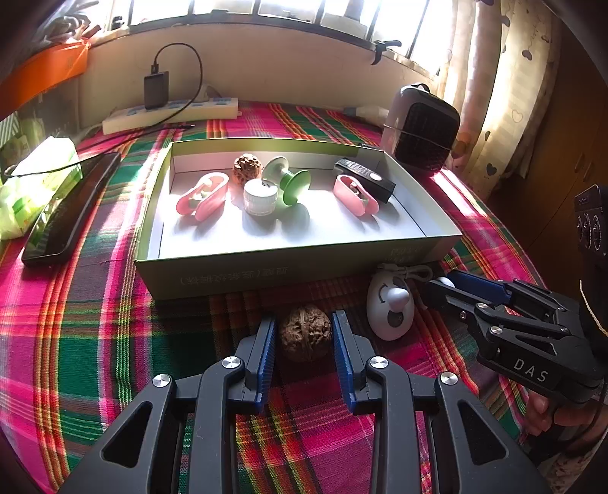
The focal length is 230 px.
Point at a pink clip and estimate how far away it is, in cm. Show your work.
Pixel: (349, 191)
Edge pixels: (336, 177), (371, 214)
Size in pixels = √((371 − 336)² + (214 − 177)²) = 51 px
Physical size ≈ 4.8 cm
Distance from the camera = focal length × physical size ÷ size in pixels = 230 × 4.8 ÷ 51 = 21.6 cm
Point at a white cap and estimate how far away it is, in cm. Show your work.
Pixel: (260, 194)
Edge pixels: (243, 195), (276, 198)
Size in pixels = √((276 − 243)² + (198 − 195)²) = 33 px
Physical size ≈ 2.6 cm
Distance from the camera = focal length × physical size ÷ size in pixels = 230 × 2.6 ÷ 33 = 18.1 cm
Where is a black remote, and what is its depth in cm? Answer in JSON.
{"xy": [380, 189], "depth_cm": 21.9}
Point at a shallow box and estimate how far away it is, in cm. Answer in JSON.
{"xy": [246, 251], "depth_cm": 10.9}
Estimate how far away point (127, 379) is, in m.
0.09
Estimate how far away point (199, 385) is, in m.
0.07
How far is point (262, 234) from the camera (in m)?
0.17
